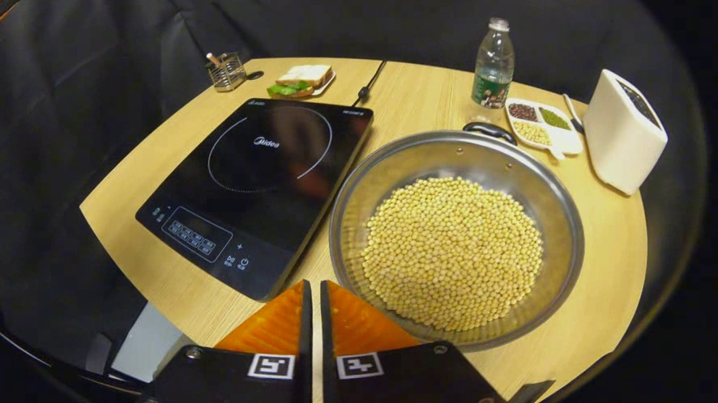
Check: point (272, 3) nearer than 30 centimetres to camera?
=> Nope
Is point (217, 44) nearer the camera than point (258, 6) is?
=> Nope
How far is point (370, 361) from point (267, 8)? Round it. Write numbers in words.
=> Eighty-eight centimetres
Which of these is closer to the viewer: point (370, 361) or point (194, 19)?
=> Point (370, 361)
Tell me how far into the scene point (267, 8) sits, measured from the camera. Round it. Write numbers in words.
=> Fifty-five centimetres
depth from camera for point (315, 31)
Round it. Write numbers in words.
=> Sixty-four centimetres
